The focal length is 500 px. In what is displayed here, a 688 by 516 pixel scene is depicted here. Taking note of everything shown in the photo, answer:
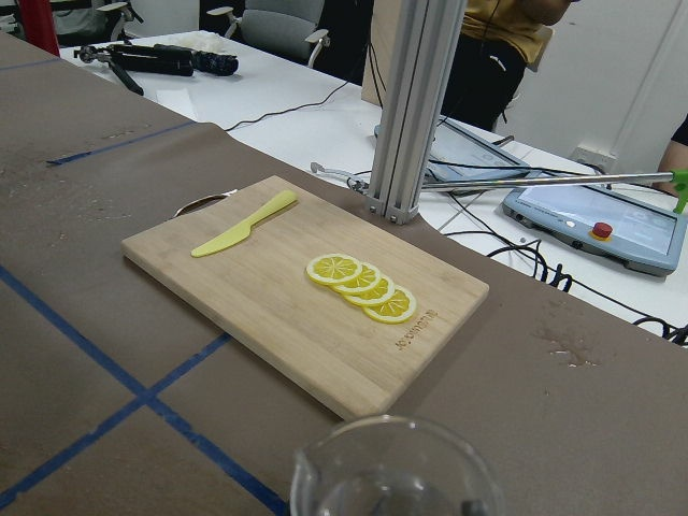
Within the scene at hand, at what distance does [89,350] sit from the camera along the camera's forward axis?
1.414ft

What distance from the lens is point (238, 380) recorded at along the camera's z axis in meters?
0.42

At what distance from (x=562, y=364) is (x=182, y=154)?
0.58 m

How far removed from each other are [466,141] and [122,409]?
3.056 ft

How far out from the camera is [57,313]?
46.0cm

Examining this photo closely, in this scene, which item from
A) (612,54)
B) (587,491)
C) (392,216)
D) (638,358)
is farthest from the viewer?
(612,54)

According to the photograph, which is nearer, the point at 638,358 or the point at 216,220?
the point at 638,358

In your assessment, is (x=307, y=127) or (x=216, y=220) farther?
(x=307, y=127)

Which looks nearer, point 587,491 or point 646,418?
point 587,491

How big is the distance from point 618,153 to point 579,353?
2067 millimetres

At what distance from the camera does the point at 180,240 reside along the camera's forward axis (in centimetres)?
54.5

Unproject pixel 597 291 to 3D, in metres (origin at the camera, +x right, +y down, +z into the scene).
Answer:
(0.388, 0.055, 0.765)

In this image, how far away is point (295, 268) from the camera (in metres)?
0.53

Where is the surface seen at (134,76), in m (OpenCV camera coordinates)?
(-0.534, -0.456, 1.261)

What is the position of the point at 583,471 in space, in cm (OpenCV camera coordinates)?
(19.0, 17.2, 39.6)

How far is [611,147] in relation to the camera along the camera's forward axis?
2236 millimetres

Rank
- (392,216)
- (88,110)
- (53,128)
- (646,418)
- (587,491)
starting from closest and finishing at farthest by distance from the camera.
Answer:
(587,491)
(646,418)
(392,216)
(53,128)
(88,110)

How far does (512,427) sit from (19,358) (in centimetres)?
41.9

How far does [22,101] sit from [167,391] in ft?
2.22

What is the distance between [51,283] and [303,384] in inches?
10.93

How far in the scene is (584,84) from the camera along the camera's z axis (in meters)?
2.18

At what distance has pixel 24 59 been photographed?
38.60 inches

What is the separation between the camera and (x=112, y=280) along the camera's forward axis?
0.51 metres
